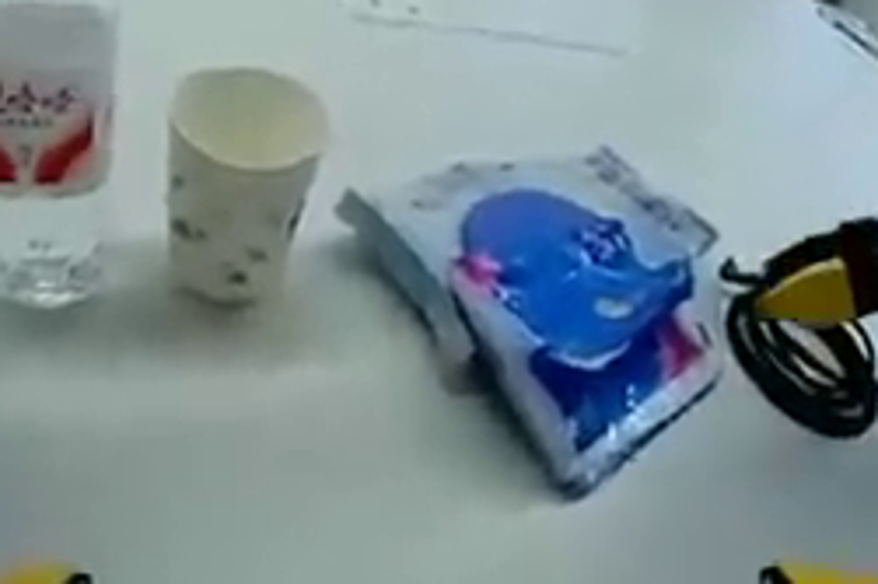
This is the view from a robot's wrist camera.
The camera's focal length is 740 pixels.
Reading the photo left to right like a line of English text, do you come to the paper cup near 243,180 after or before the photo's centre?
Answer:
before
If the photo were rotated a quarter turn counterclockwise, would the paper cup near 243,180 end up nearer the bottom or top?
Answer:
bottom
